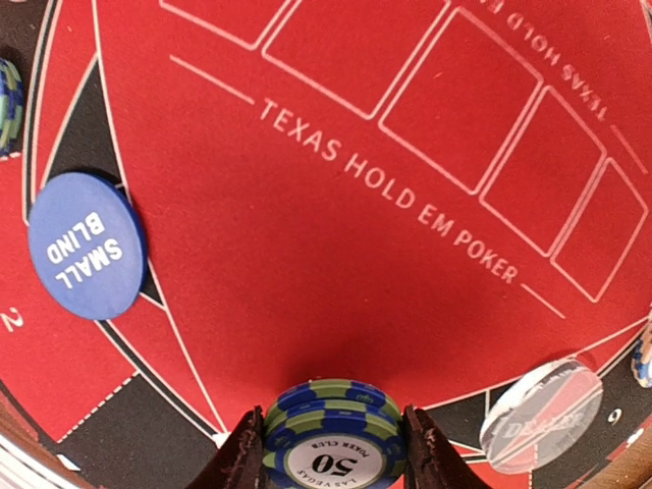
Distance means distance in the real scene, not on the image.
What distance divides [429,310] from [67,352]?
0.134 m

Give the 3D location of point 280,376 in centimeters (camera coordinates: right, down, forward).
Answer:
(-1.6, 4.4, 10.7)

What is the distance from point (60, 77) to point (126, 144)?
0.037 m

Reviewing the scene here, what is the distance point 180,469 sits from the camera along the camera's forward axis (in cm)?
11.8

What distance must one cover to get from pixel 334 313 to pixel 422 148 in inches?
2.12

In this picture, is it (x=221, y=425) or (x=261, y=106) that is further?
(x=221, y=425)

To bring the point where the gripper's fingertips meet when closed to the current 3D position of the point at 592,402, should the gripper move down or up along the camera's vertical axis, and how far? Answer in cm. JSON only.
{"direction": "down", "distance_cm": 1.8}

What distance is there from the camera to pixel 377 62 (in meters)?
0.084

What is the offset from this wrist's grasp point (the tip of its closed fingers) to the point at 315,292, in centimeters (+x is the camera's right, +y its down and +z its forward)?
(-0.6, -4.0, 0.8)

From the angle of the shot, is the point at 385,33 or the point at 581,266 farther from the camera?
the point at 581,266

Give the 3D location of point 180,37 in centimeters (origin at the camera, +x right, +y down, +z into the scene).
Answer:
(-4.2, -5.7, 7.9)

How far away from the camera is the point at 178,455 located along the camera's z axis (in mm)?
116

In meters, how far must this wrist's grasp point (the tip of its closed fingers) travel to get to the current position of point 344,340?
0.027

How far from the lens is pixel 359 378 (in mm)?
108

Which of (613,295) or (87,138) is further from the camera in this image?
(613,295)

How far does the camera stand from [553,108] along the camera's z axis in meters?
0.089

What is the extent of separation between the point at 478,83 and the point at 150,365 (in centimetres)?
13.9

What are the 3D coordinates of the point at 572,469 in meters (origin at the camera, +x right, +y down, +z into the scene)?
(0.143, 0.135, 0.139)

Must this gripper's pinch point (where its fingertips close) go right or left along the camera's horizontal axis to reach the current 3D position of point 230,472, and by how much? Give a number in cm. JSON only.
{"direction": "left", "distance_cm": 2.3}

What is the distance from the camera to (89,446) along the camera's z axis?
4.53 inches

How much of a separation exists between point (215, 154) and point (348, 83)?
0.133ft

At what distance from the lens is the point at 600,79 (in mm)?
86

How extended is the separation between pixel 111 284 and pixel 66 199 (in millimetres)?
31

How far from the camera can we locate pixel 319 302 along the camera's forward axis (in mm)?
101

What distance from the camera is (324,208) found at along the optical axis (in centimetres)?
9.4
